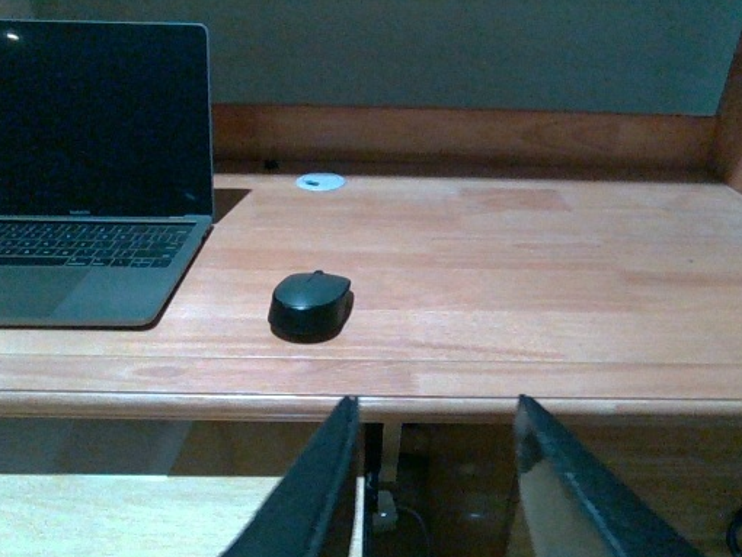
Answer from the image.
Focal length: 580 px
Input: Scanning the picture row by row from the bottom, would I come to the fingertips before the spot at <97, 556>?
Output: no
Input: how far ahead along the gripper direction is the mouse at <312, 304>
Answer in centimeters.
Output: 30.2 centimeters
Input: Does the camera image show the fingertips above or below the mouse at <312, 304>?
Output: below
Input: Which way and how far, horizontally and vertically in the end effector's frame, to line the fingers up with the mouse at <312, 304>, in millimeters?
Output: left 60 millimeters; down 168 millimeters
